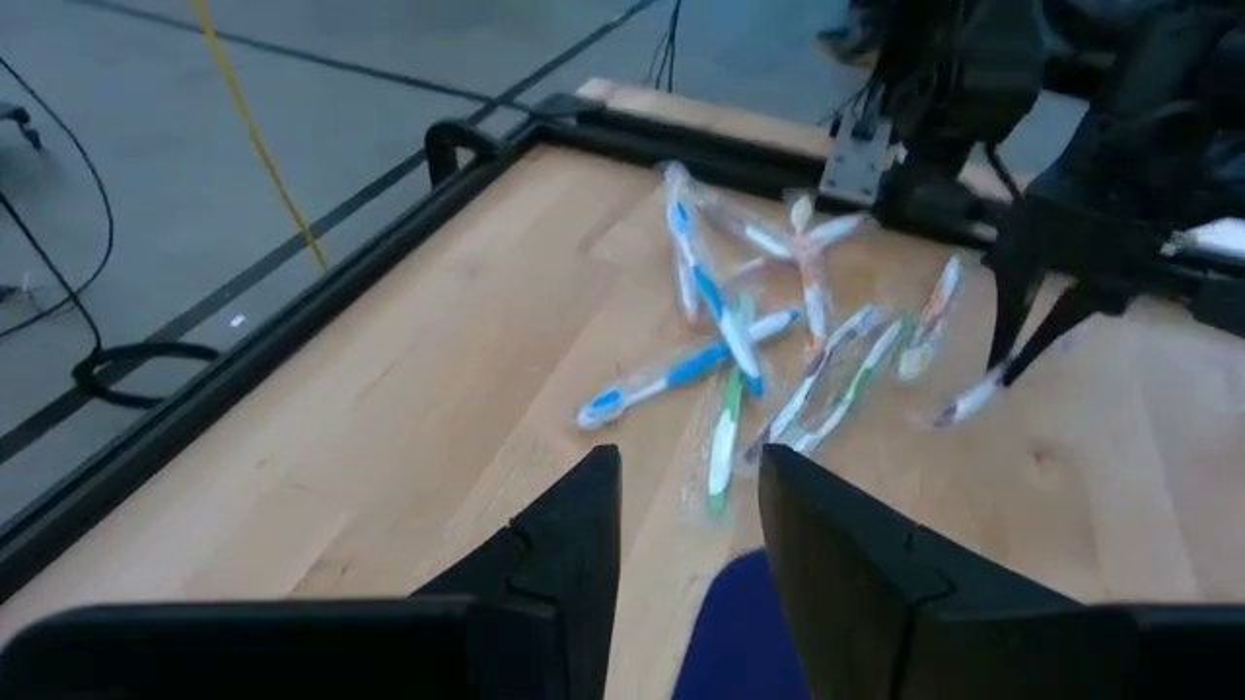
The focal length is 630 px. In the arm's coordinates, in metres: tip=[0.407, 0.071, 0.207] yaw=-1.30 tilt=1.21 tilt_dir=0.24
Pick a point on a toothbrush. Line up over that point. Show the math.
Toothbrush: pixel (650, 382)
Going straight down, the gripper lands: below the picture
Offset right in the picture: about 0.018 m
Offset up in the picture: about 0.221 m
Picture right, in the arm's axes = (cos(yaw), sin(yaw)) = (cos(-1.30), sin(-1.30)) = (0.267, -0.964)
Picture up, in the arm's axes = (-sin(yaw), cos(yaw)) = (0.964, 0.267)
Move = offset right * picture right + offset up * picture up = 0.018 * (0.267, -0.964) + 0.221 * (0.964, 0.267) = (0.218, 0.042) m
New position = tip + move = (0.407, 0.071) + (0.218, 0.042) = (0.625, 0.113) m
Distance to move = sqrt(0.218^2 + 0.042^2) = 0.222 m
Lined up already (within 0.02 m)? 0.222 >= 0.02, so no
